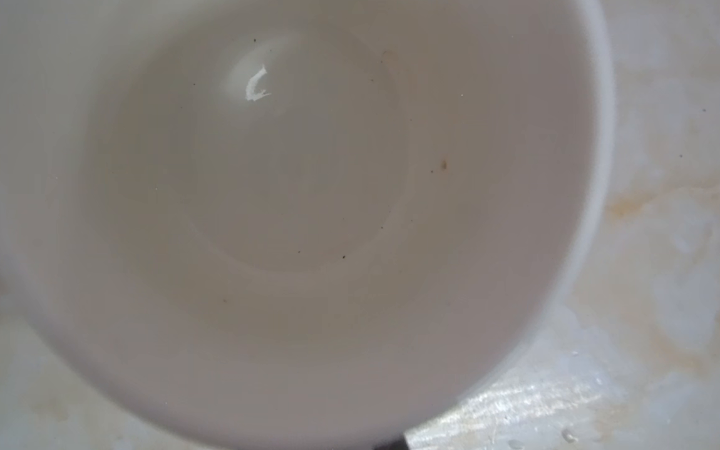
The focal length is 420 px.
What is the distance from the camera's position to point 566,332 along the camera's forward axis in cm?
16.4

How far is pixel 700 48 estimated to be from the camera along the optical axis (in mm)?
157

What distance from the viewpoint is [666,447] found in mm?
178

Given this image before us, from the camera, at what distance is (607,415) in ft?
0.565

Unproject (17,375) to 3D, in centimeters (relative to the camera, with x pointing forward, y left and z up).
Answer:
(13.3, 11.2, -4.6)

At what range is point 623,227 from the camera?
162 mm

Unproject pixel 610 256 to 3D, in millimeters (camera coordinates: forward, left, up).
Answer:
(163, -88, -9)

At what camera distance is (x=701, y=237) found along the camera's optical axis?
0.552 feet

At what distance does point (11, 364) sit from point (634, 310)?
0.215 m

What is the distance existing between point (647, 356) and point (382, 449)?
139mm

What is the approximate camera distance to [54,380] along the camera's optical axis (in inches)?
5.31

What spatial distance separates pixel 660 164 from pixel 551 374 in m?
0.080

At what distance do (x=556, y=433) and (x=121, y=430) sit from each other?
0.152 m

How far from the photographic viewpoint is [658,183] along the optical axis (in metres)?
0.162

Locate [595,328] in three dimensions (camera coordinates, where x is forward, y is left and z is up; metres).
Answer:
(0.166, -0.083, -0.033)

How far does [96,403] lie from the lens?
0.138 meters
